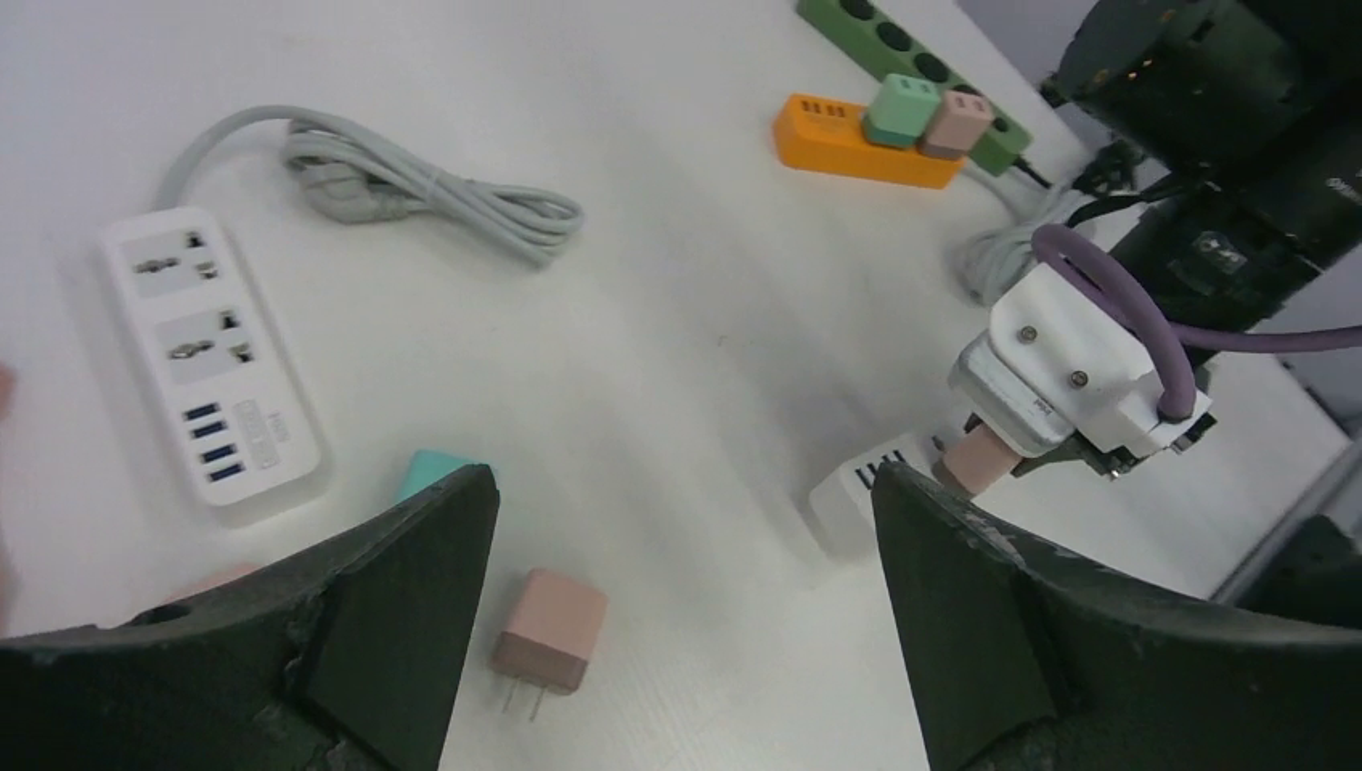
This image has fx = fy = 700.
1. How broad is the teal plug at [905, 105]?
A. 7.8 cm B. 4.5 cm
B.
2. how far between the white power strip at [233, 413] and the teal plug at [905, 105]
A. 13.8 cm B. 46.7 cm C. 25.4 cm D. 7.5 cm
B.
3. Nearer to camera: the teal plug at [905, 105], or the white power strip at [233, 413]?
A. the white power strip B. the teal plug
A.
